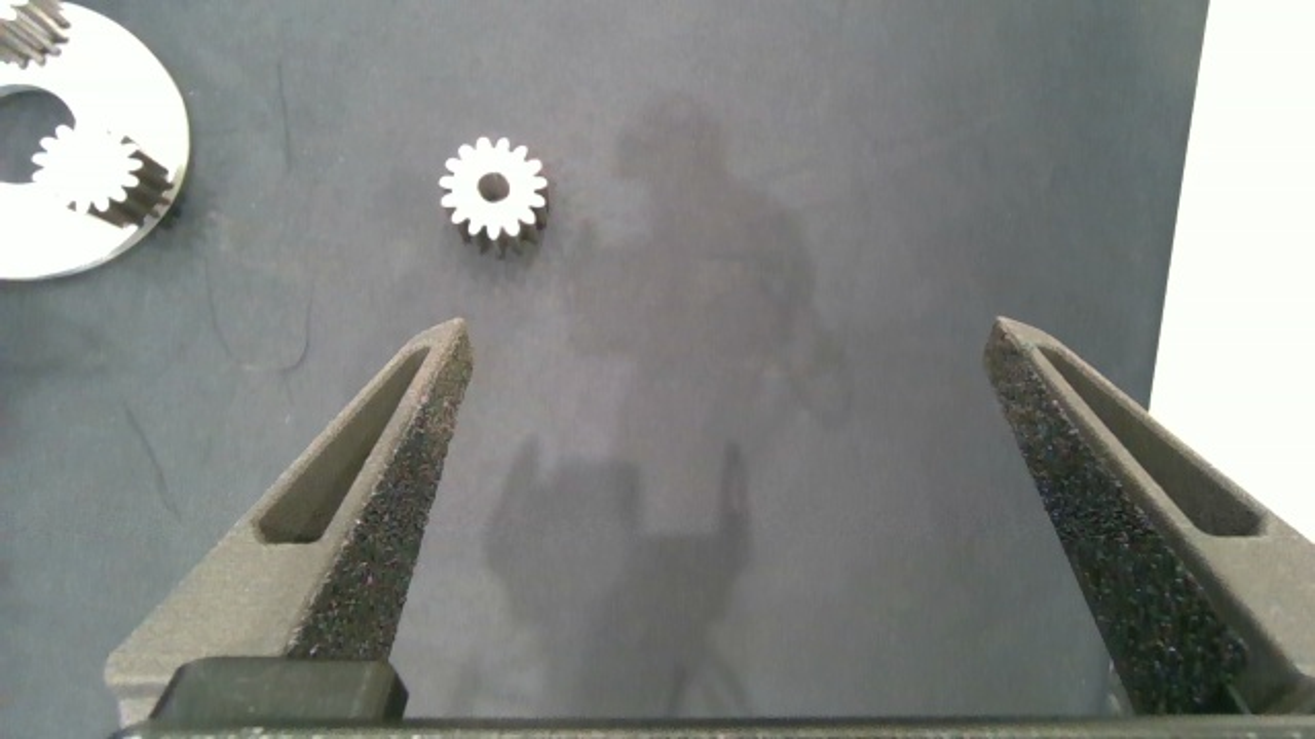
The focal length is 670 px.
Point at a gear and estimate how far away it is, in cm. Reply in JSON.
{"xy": [496, 198], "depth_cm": 33.8}
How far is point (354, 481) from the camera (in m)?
0.09
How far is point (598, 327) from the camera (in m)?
0.35
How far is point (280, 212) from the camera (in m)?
0.33
